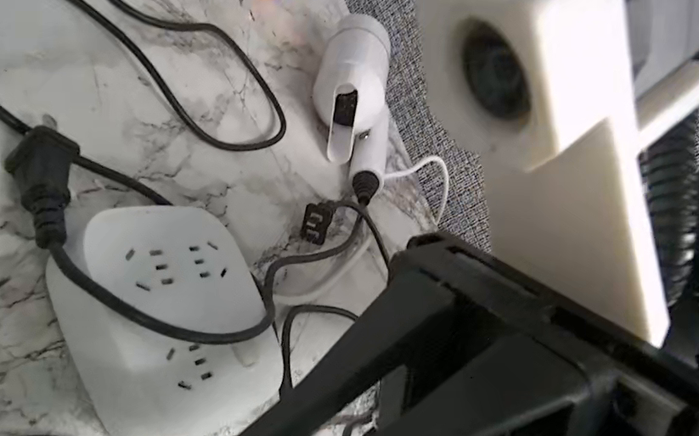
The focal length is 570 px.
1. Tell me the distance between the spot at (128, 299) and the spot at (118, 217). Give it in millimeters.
It's about 34 mm.
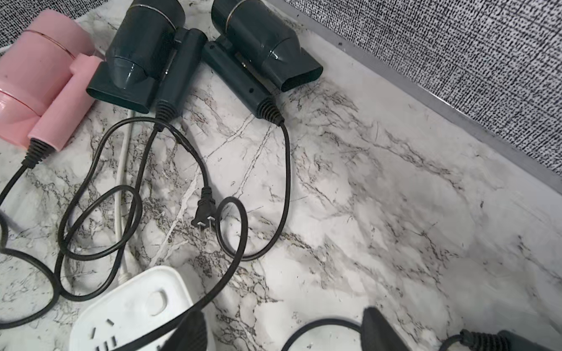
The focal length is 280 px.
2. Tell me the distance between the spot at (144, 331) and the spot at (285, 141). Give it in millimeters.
It's about 214 mm.
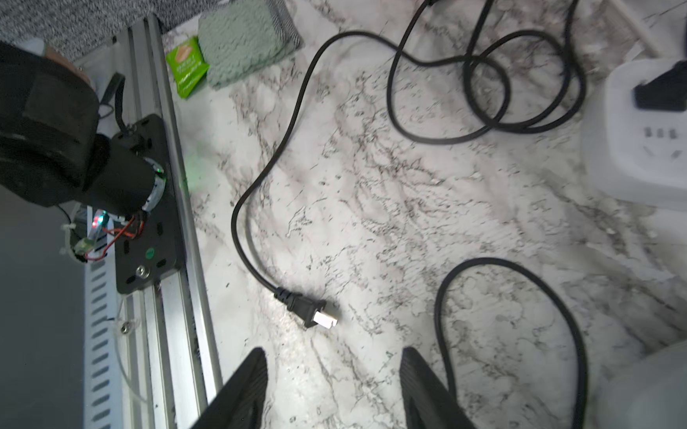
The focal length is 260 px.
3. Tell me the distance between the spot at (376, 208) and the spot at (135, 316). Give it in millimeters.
It's about 249 mm.
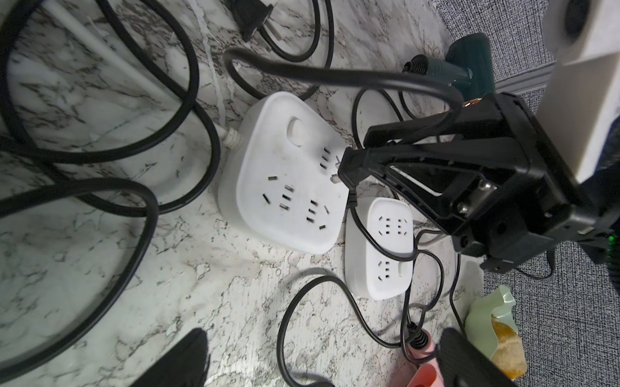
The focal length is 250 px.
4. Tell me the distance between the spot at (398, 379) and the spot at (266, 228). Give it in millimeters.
It's about 284 mm.
